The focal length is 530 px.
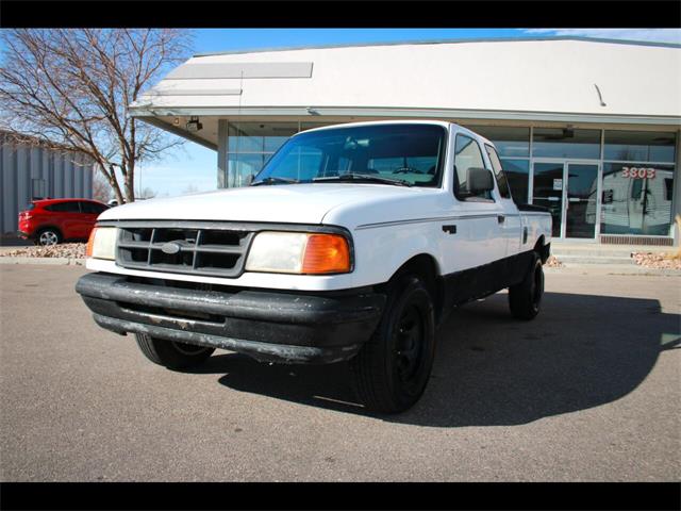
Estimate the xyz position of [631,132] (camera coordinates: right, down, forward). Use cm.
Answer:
(862, -364, 1555)

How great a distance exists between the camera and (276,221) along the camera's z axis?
8.77 ft

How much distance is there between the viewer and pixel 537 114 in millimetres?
14000

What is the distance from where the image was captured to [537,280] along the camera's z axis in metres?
6.38

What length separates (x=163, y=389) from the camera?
3.66m

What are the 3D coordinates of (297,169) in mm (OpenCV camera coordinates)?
(-347, -691, 4234)

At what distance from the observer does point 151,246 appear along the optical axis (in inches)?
120

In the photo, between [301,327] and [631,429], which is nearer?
[301,327]

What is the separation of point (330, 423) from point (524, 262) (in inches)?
136

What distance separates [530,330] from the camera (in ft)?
18.8

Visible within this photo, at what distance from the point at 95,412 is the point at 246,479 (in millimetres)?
1318

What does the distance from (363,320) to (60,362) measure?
2910 millimetres

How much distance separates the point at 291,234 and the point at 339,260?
0.93ft

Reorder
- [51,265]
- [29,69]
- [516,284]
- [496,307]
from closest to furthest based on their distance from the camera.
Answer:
[516,284] → [496,307] → [51,265] → [29,69]

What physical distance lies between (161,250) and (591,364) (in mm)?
3547

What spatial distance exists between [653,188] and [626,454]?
15716mm

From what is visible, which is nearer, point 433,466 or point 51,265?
point 433,466

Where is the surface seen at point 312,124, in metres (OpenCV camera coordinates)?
(-0.86, -4.01, 16.03)

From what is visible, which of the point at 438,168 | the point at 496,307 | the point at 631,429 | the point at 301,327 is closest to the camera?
the point at 301,327

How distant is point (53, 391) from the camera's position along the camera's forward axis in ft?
11.7

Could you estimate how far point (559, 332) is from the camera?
561 centimetres

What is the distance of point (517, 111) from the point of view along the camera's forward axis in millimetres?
14039

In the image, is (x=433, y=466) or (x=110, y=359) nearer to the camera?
(x=433, y=466)
